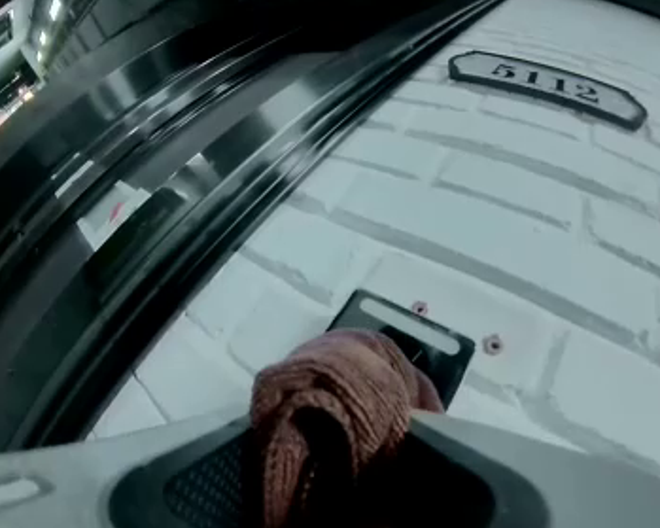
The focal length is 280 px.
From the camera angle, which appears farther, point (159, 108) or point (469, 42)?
point (159, 108)

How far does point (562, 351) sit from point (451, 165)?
171mm

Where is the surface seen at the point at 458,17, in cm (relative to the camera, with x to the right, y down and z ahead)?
(25.6, -49.1, 43.7)

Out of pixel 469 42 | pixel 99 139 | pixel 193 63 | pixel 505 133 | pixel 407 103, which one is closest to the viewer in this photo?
pixel 505 133

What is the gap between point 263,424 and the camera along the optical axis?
77 mm

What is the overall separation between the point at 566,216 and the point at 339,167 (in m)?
0.197

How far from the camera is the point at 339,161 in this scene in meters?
0.265

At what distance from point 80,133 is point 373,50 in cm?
197.0

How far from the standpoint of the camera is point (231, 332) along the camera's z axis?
0.621ft

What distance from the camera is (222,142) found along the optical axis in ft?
0.851

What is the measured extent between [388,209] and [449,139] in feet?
0.365

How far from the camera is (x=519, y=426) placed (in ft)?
0.394

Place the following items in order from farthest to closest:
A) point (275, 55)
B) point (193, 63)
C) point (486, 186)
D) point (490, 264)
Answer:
point (193, 63), point (275, 55), point (486, 186), point (490, 264)

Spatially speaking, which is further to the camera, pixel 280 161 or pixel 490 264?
pixel 280 161

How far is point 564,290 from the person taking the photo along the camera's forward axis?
0.152 metres

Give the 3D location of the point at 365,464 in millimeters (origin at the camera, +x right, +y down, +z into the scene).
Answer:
(10, 57, 72)

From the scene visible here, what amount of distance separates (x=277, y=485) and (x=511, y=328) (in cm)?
14.7

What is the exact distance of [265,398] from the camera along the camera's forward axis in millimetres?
79

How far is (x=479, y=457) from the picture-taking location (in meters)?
0.060

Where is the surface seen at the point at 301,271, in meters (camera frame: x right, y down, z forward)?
(-0.020, 0.005, 0.205)

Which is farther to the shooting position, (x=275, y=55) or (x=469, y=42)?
(x=275, y=55)

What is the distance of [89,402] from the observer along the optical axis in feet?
0.536

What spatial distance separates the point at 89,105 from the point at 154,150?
1.186 m
